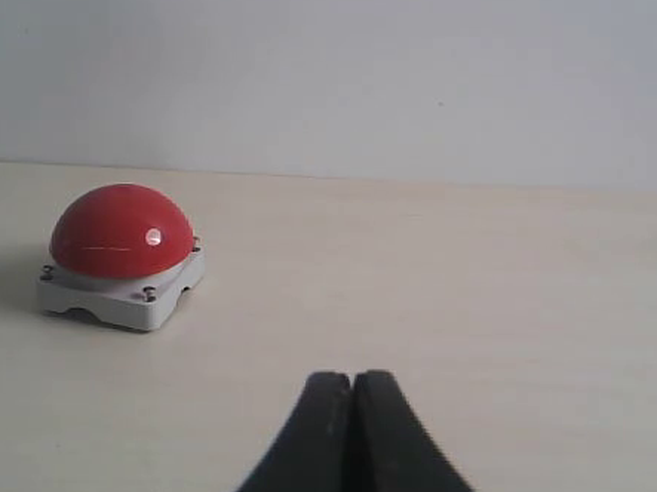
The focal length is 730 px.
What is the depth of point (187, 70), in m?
0.648
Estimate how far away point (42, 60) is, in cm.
64.6
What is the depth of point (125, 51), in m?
0.640
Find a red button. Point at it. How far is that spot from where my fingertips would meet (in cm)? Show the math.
Where the fingertips would meet: at (356, 427), depth ~ 12.0 cm
Red button: at (123, 228), depth ~ 45.7 cm
Ahead = object depth - fingertip depth = 45.7 - 12.0 = 33.7 cm
Right of the fingertips ~ -14.1 cm
Down from the fingertips ~ -3.0 cm
Straight-line distance = sqrt(ahead**2 + right**2 + down**2) = sqrt(33.7**2 + (-14.1)**2 + (-3.0)**2) = 36.7 cm
